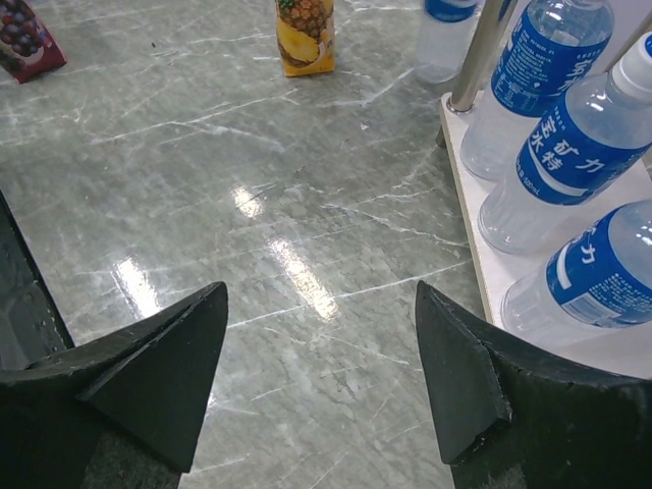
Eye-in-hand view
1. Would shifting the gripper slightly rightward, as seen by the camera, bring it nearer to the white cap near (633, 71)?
yes
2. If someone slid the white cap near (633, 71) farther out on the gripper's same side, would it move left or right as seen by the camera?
right
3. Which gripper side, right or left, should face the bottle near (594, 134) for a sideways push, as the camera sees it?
right
